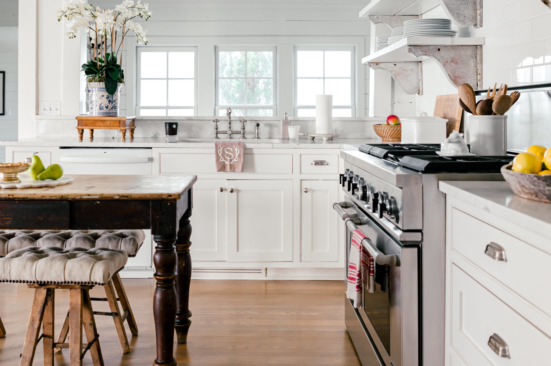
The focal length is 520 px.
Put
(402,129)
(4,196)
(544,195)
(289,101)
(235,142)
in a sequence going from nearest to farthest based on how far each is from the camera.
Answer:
1. (544,195)
2. (4,196)
3. (402,129)
4. (235,142)
5. (289,101)

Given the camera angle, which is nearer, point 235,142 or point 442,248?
point 442,248

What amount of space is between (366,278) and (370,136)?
258cm

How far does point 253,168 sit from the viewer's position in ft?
12.2

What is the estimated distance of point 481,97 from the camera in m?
2.59

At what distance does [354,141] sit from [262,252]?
1.20m

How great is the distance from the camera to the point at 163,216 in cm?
202

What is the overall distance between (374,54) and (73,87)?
2.46 meters

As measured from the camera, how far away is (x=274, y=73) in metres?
7.21

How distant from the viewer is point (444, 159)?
5.75 ft

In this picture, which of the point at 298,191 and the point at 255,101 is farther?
the point at 255,101

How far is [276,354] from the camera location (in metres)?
2.56

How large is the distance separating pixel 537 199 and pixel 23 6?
13.8 feet

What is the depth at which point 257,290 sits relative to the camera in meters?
3.58

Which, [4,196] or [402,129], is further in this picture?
[402,129]

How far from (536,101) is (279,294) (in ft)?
6.82

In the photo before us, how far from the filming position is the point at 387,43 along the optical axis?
10.6 ft

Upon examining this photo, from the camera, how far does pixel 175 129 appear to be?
4.04 metres

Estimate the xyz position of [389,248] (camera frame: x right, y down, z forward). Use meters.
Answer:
(0.38, 0.22, 1.74)

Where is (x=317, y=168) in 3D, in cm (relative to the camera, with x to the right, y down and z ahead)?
(30, -11, 371)

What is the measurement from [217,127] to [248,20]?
3.31 m

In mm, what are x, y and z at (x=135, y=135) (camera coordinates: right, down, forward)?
(-1172, -398, 4318)

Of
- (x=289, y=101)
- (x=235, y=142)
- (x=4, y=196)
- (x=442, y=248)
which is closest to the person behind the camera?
(x=442, y=248)
